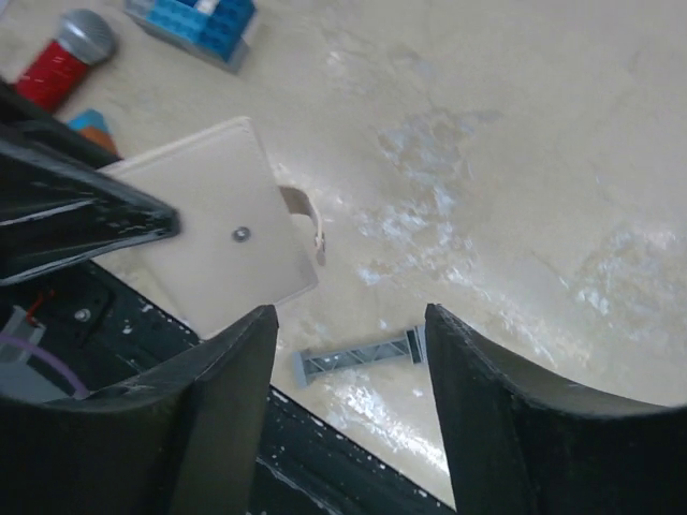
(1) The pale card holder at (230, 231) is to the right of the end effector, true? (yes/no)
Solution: no
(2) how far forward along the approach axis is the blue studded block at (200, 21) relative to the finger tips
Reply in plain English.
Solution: 362 mm more.
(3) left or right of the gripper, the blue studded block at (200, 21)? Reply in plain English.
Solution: Hmm, left.
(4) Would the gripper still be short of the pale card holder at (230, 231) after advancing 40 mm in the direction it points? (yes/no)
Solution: yes
